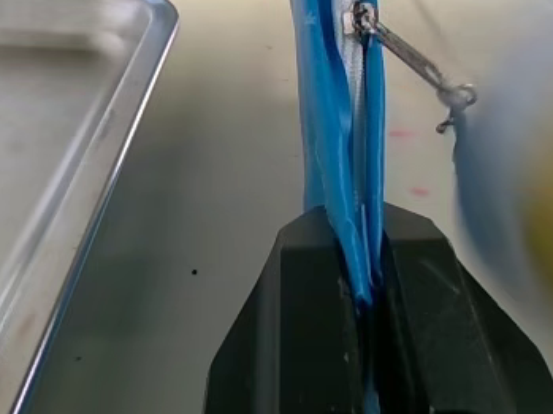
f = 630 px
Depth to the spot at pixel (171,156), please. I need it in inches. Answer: 8.6 inches
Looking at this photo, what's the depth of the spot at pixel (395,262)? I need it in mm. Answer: 74 millimetres
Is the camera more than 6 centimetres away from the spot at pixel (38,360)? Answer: yes
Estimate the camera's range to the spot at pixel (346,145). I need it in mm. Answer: 86 millimetres
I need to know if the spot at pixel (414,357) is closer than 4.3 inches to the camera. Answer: yes
